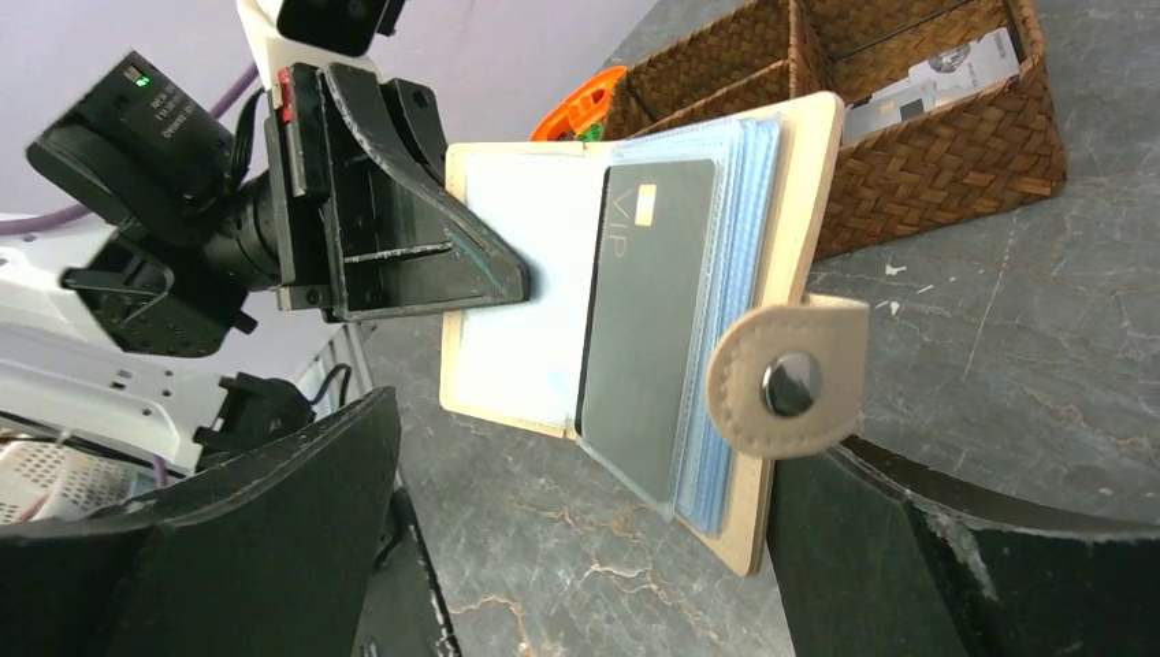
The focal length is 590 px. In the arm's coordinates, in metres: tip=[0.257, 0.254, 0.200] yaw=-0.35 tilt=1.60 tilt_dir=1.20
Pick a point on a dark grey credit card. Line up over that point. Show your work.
Dark grey credit card: pixel (643, 329)
Spot straight below the gripper: (622, 436)
Offset right in the image ≈ 0.018 m
Offset up in the image ≈ 0.020 m
Image right, in the arm's axes = (cos(yaw), sin(yaw)) = (cos(-0.35), sin(-0.35)) = (0.939, -0.343)
Image up, in the arm's axes = (-sin(yaw), cos(yaw)) = (0.343, 0.939)
Move = offset right × image right + offset up × image up = 0.018 × (0.939, -0.343) + 0.020 × (0.343, 0.939) = (0.024, 0.013) m
New position = tip + move = (0.257, 0.254) + (0.024, 0.013) = (0.281, 0.267) m
Distance to move = √(0.024² + 0.013²) = 0.027 m
Already lined up (within 0.02 m)? 0.027 ≥ 0.02, so no
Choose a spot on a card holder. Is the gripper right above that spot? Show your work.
Card holder: pixel (558, 281)
Spot straight below the gripper: (622, 436)
Offset right in the image ≈ -0.013 m
Offset up in the image ≈ 0.058 m
Image right, in the arm's axes = (cos(yaw), sin(yaw)) = (cos(-0.35), sin(-0.35)) = (0.939, -0.343)
Image up, in the arm's axes = (-sin(yaw), cos(yaw)) = (0.343, 0.939)
Move = offset right × image right + offset up × image up = -0.013 × (0.939, -0.343) + 0.058 × (0.343, 0.939) = (0.008, 0.059) m
New position = tip + move = (0.257, 0.254) + (0.008, 0.059) = (0.265, 0.313) m
Distance to move = √(0.008² + 0.059²) = 0.060 m
Lined up (within 0.02 m)? 0.060 ≥ 0.02, so no
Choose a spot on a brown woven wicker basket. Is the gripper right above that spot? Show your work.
Brown woven wicker basket: pixel (944, 151)
Spot straight below the gripper: (622, 436)
Offset right in the image ≈ 0.124 m
Offset up in the image ≈ 0.165 m
Image right, in the arm's axes = (cos(yaw), sin(yaw)) = (cos(-0.35), sin(-0.35)) = (0.939, -0.343)
Image up, in the arm's axes = (-sin(yaw), cos(yaw)) = (0.343, 0.939)
Move = offset right × image right + offset up × image up = 0.124 × (0.939, -0.343) + 0.165 × (0.343, 0.939) = (0.173, 0.112) m
New position = tip + move = (0.257, 0.254) + (0.173, 0.112) = (0.430, 0.366) m
Distance to move = √(0.173² + 0.112²) = 0.206 m
Lined up (within 0.02 m)? 0.206 ≥ 0.02, so no
